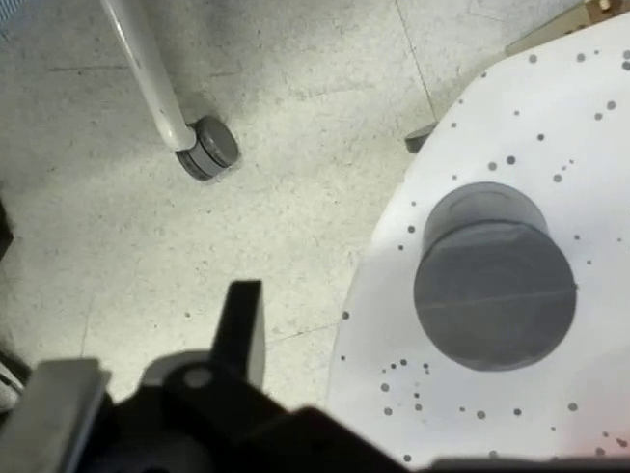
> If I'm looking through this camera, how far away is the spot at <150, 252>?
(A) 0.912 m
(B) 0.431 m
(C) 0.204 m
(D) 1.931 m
A
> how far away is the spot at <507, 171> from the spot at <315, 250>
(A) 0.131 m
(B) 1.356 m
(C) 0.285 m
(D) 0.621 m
D
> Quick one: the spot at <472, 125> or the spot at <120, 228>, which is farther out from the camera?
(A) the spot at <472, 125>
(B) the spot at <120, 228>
B
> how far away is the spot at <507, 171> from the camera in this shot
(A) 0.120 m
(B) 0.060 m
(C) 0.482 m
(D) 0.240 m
D
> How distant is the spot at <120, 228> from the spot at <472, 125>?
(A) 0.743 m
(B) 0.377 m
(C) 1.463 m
A
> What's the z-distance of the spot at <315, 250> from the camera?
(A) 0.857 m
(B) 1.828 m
A
